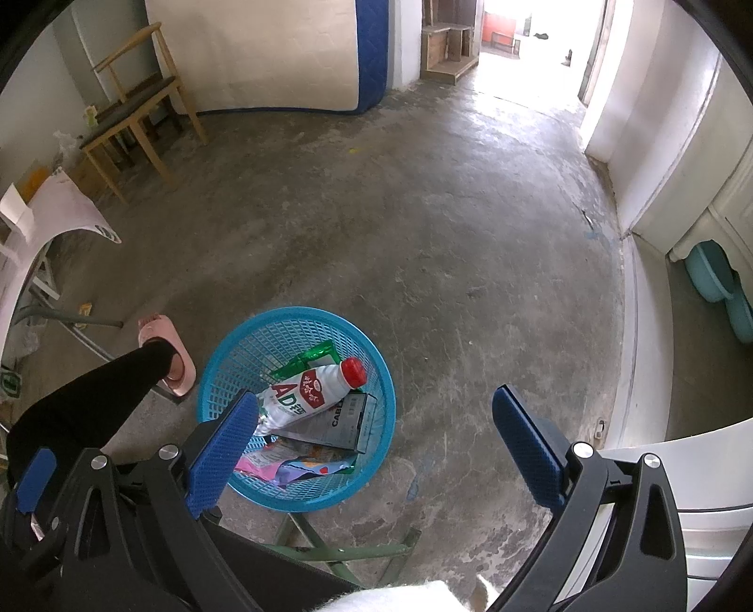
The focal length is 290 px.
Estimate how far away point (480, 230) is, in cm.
66.3
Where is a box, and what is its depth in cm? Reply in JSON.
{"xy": [343, 426], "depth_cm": 34.8}
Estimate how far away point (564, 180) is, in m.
0.75
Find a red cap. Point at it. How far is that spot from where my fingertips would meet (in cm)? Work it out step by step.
Where the fingertips would meet: pixel (374, 391), depth ≈ 12.9 cm
Red cap: pixel (354, 370), depth ≈ 34.9 cm
Forward = object depth - fingertip depth = 34.9 - 12.9 = 22.0 cm
Right of the fingertips ≈ -2.3 cm
Down from the fingertips ≈ 3.6 cm
Distance = √(forward² + right² + down²) = √(22.0² + (-2.3)² + 3.6²) = 22.4 cm
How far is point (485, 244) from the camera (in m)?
0.64
